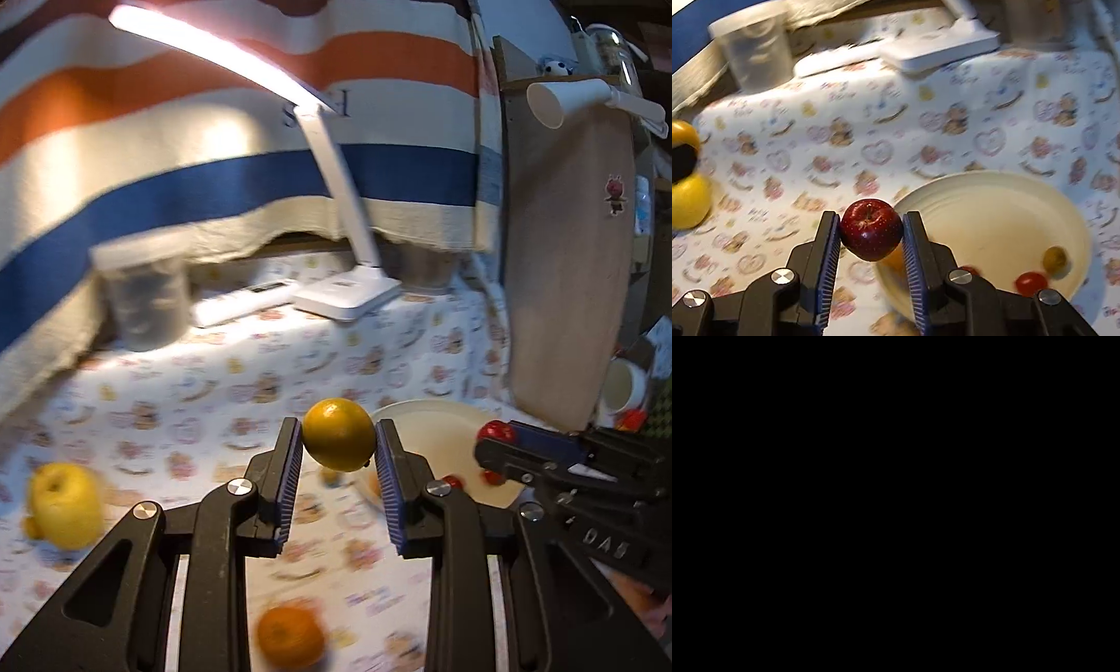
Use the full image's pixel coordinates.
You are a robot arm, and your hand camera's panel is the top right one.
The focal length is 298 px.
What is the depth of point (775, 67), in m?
0.353
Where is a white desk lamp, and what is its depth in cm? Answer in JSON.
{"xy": [944, 49], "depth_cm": 28.5}
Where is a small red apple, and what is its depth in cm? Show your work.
Position in the image: (871, 236)
Edge pixels: (848, 206), (893, 251)
Span in the image = √((893 - 848)² + (251 - 206)²) = 64 px
True span ≈ 2.6 cm
Distance = focal length × true span / span in the image = 298 × 2.6 / 64 = 12.1 cm
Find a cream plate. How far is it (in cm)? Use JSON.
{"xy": [997, 205], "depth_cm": 28.6}
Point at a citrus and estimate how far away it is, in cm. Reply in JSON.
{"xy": [674, 134], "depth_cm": 13.0}
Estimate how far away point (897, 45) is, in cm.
31.6
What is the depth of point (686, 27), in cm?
30.6
